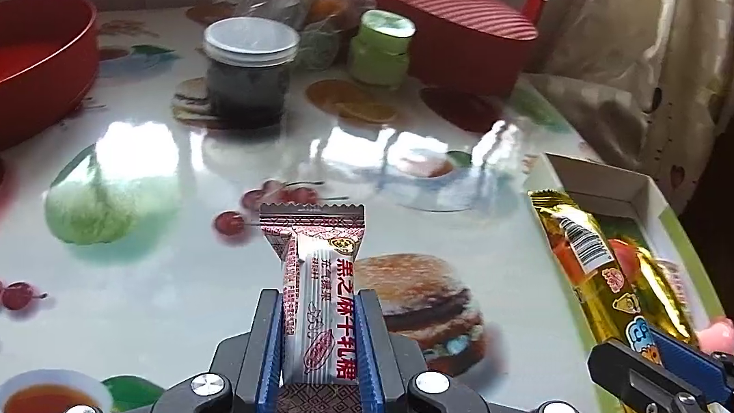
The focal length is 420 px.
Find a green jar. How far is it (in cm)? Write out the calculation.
Location: (383, 46)
Edges: (350, 42), (408, 54)
Apparent size = sqrt((408 - 350)**2 + (54 - 42)**2) = 59 px
Real size ~ 5.3 cm
Depth = focal length * real size / apparent size = 420 * 5.3 / 59 = 37.7 cm
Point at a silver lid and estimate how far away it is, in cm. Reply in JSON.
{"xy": [251, 39], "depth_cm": 29.1}
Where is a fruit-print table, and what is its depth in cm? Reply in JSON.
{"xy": [153, 286], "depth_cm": 20.5}
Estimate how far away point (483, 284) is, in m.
0.240
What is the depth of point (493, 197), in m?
0.301
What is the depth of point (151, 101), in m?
0.316
